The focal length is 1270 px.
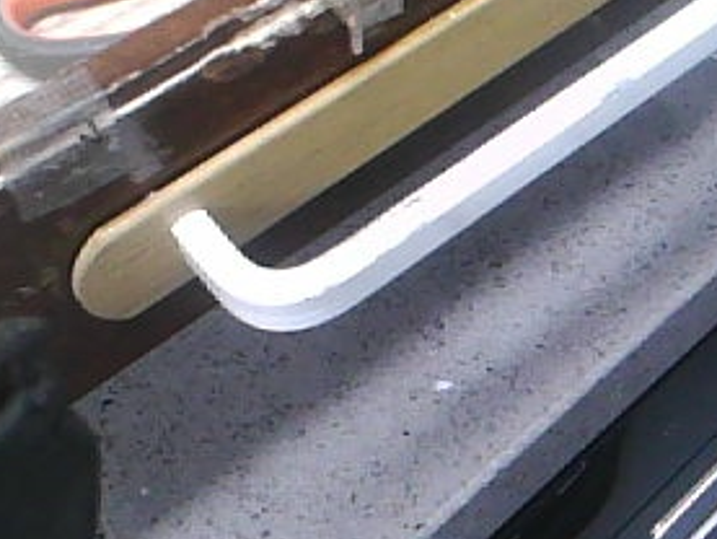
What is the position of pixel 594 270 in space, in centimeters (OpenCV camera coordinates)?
(7.4, 0.1, 39.7)

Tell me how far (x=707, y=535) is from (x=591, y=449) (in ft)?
0.912

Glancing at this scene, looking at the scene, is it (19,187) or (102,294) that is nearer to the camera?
(19,187)

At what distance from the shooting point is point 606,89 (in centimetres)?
24.9

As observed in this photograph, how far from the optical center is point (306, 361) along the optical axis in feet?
1.303

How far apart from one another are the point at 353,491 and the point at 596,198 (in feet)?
0.401

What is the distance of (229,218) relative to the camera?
0.250m

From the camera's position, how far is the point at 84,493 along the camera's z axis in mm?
109

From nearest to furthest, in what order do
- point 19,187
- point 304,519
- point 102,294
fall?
point 19,187
point 102,294
point 304,519

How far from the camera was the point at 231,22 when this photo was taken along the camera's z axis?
22.5 centimetres

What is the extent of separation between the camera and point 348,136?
255mm

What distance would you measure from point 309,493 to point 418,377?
0.151 ft

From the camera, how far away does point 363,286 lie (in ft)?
0.793

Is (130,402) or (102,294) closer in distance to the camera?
(102,294)

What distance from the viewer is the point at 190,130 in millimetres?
231

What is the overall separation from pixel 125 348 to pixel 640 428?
11.03 inches

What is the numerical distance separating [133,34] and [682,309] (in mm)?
225

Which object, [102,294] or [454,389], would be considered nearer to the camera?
[102,294]

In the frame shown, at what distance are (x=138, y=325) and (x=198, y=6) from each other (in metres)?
0.070

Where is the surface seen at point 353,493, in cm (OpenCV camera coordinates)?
(-0.1, 6.3, 37.3)

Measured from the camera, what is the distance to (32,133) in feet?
0.697

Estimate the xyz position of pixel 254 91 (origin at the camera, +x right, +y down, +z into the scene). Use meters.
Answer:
(-0.019, -0.033, 0.234)

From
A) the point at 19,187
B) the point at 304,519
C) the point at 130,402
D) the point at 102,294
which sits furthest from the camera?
the point at 130,402
